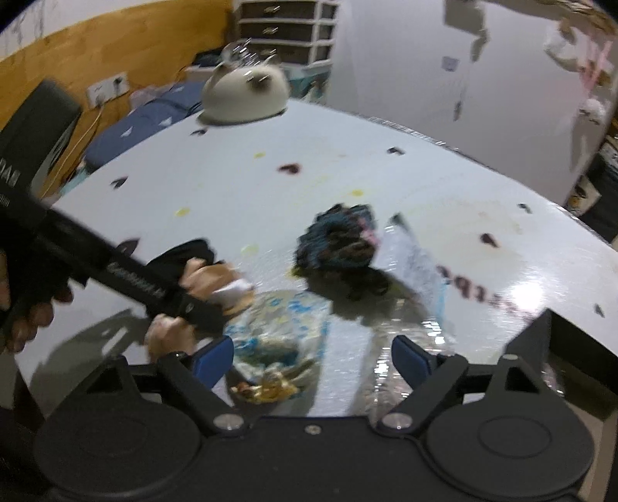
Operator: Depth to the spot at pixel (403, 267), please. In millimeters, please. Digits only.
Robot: 233
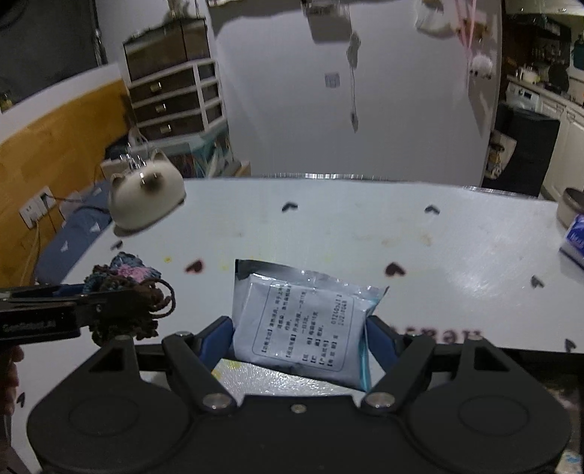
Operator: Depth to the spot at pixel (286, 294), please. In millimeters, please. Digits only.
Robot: 131
